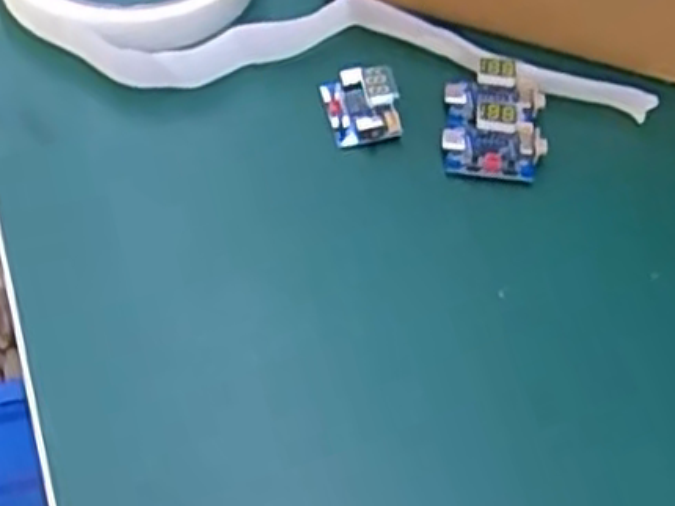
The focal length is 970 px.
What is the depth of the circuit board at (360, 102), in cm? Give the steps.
Endpoints: (320, 98), (399, 98)
Real span ≈ 2.6 cm
Span in pixels = 399 - 320 = 79 px
Depth = focal length × real span / span in pixels = 970 × 2.6 / 79 = 31.9 cm
